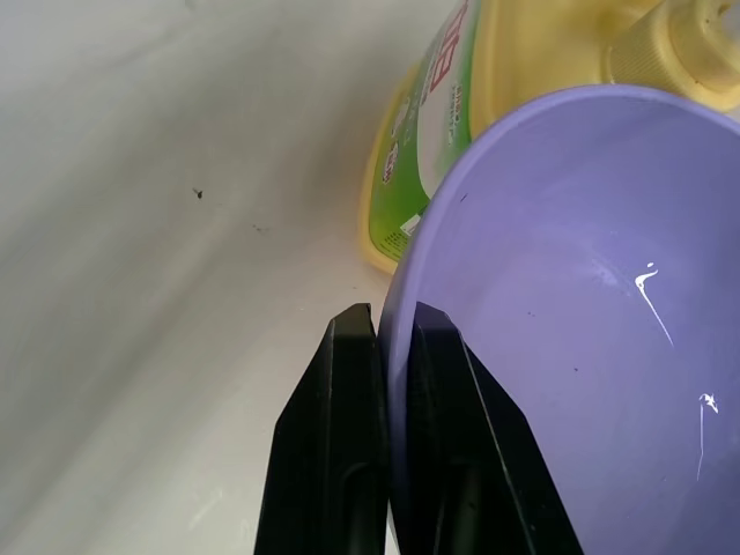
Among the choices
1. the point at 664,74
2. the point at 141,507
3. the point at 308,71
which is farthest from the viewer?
the point at 308,71

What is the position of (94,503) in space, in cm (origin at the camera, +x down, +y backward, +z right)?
(9.8, -19.4, -11.6)

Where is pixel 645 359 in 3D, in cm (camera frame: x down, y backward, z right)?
(2.5, -14.0, 8.7)

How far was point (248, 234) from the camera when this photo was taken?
24.0cm

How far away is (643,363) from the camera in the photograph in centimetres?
13.9

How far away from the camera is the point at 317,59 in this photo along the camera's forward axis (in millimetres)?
278

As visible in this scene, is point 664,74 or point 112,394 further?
point 112,394

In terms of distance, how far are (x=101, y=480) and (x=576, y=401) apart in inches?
7.63

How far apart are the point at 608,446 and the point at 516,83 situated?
10.9cm

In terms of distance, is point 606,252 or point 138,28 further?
point 138,28

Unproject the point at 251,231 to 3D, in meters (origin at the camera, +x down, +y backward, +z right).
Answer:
(-0.024, -0.241, -0.059)

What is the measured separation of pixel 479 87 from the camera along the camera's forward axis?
0.135 metres

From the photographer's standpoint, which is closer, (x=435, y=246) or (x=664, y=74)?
(x=435, y=246)

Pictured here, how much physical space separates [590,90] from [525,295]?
57 millimetres

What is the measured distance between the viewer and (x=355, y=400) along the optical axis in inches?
2.45

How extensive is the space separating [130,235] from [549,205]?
19.2 cm

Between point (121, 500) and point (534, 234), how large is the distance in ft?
0.661

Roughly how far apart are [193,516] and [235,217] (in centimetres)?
14.5

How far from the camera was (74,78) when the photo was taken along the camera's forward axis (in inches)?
9.10

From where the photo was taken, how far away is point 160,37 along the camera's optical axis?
0.251 m

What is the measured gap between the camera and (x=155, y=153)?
23.5 centimetres

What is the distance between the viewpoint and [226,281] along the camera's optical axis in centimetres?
23.3

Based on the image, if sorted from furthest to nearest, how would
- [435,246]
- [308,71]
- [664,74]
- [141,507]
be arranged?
[308,71], [141,507], [664,74], [435,246]
